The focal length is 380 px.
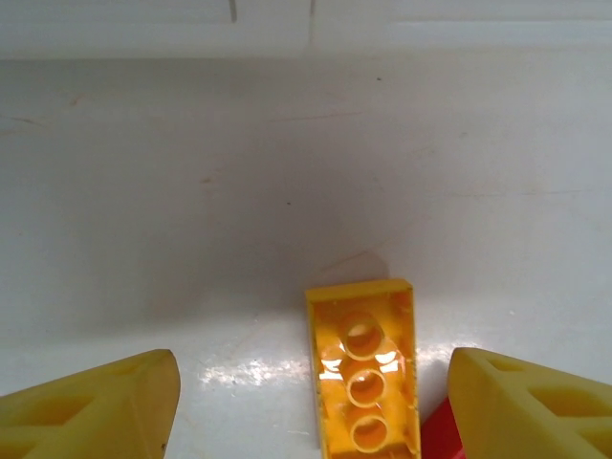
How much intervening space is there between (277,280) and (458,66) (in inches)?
3.48

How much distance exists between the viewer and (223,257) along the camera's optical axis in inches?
4.62

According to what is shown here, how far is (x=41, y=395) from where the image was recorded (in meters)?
0.069

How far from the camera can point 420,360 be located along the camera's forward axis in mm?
130

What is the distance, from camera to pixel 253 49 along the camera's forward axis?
0.110 meters

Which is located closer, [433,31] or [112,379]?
[112,379]

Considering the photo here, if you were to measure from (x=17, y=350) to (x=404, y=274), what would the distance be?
0.124 meters

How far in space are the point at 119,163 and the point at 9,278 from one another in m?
0.048

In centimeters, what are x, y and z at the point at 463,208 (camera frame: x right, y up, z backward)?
(5.2, 0.7, -12.4)

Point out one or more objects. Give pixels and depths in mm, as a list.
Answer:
- yellow brick (363,382): 117 mm

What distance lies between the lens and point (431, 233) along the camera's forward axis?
12.4 centimetres

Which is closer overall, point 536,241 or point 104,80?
point 104,80

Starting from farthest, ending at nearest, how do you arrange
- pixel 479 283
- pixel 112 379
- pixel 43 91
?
pixel 479 283 > pixel 43 91 > pixel 112 379

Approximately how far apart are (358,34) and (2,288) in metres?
0.131

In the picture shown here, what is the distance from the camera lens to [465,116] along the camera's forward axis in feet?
0.392

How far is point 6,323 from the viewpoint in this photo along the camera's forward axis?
0.371 feet

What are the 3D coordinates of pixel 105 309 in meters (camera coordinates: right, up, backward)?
(-0.062, -0.025, -0.116)

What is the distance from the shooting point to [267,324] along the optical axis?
122mm
